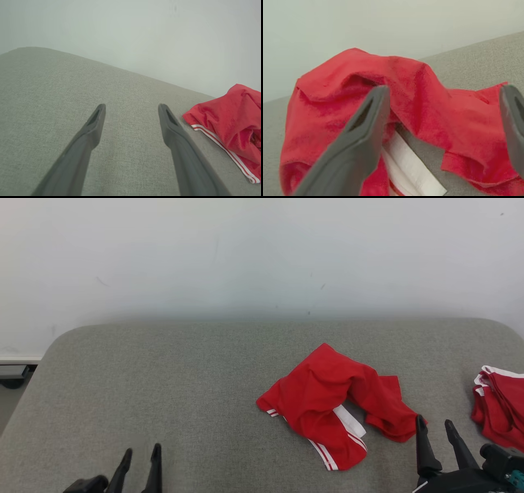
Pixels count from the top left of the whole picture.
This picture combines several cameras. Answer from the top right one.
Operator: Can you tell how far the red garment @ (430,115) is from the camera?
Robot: ~24.1 centimeters
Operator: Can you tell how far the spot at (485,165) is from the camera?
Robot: ~21.4 centimeters
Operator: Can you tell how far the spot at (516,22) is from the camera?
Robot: ~55.8 centimeters
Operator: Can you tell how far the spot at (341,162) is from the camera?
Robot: ~7.9 centimeters
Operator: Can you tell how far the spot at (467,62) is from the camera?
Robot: ~40.0 centimeters
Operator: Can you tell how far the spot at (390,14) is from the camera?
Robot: ~60.2 centimeters
